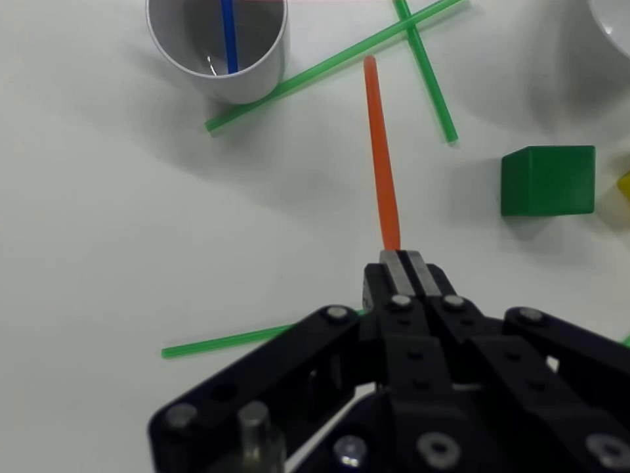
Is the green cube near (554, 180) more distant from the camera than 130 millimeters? Yes
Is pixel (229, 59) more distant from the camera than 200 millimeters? Yes
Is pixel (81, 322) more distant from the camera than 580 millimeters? No
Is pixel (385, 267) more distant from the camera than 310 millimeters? No
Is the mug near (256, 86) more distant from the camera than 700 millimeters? No
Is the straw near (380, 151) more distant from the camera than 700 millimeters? No
